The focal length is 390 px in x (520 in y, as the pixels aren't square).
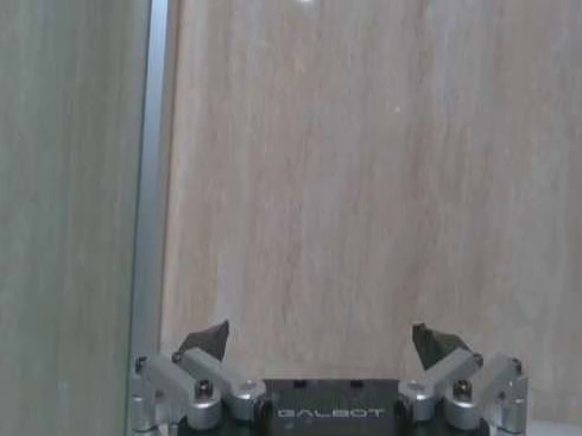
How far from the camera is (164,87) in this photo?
0.506m

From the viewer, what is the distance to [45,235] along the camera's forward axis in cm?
50.6

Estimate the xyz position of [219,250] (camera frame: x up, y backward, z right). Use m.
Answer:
(-0.033, -0.533, -0.098)

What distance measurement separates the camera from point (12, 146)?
51.2cm

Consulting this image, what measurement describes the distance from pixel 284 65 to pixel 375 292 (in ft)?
0.883

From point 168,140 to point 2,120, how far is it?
21.2cm

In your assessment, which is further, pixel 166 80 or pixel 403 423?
pixel 166 80

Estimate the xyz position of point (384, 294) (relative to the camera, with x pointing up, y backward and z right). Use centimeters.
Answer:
(-8.0, -53.5, 13.0)

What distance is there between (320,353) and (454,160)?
0.914 feet

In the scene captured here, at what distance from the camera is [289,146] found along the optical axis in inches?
21.11

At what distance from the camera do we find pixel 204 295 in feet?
1.746

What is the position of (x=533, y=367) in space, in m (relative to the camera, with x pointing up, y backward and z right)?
(-0.165, -0.548, 0.356)

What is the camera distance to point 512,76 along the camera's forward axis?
0.541 meters

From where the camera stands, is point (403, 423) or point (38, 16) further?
point (38, 16)

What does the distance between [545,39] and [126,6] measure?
23.10 inches

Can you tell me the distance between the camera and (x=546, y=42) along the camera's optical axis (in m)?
0.541

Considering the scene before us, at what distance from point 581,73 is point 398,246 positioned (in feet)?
1.091

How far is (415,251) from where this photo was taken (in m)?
0.536

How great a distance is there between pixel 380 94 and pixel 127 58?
34.0 centimetres

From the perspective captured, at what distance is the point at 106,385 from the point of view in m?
0.488
